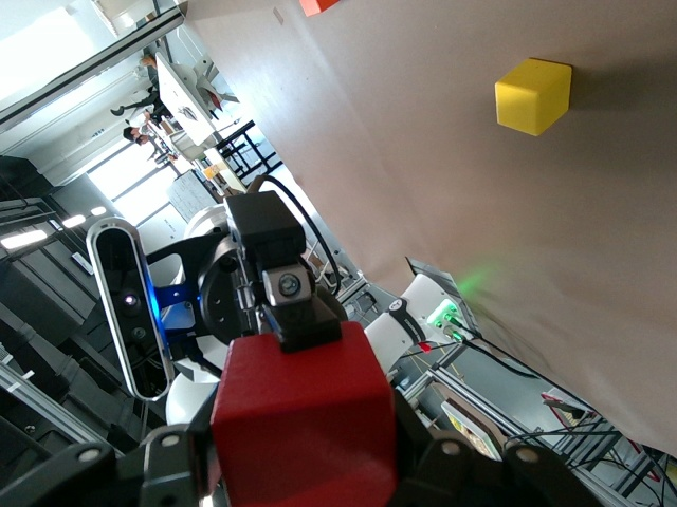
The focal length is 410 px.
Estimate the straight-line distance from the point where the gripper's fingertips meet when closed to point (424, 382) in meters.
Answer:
1.93

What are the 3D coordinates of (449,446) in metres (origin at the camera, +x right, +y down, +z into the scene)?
(0.029, 0.052, 0.111)

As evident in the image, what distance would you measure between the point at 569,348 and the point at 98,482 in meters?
0.79

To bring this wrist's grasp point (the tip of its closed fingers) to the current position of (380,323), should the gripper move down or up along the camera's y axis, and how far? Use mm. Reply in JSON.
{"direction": "down", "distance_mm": 110}

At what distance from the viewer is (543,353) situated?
2.727ft

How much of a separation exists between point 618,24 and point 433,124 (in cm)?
30.4

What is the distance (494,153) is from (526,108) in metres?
0.16

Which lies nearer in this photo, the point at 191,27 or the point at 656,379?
the point at 656,379

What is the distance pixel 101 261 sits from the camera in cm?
23.2

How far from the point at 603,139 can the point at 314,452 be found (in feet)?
1.41

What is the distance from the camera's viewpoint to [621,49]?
13.35 inches

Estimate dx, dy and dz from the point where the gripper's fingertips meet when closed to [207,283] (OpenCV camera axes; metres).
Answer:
(-0.071, -0.042, 0.086)

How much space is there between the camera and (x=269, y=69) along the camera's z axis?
3.395ft

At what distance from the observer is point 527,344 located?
0.86 m

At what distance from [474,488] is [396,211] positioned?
35.25 inches

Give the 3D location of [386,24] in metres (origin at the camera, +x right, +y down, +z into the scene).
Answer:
(0.062, -0.317, 0.558)

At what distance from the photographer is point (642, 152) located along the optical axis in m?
0.38

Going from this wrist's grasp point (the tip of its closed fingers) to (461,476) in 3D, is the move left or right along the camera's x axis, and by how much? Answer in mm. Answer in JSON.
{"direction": "right", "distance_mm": 40}

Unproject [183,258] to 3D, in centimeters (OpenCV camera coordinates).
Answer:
(-10.3, 0.2, 26.7)

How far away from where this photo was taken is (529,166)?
0.52 metres

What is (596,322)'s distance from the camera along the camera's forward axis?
61.4cm

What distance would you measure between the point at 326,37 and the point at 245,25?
1.225ft

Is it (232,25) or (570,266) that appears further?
(232,25)

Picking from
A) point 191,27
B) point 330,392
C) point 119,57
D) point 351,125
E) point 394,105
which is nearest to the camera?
point 330,392

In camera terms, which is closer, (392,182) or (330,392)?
(330,392)

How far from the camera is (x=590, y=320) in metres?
0.62

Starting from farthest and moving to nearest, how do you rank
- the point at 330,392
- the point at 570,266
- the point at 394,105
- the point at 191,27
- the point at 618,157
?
the point at 191,27 > the point at 394,105 > the point at 570,266 > the point at 618,157 > the point at 330,392
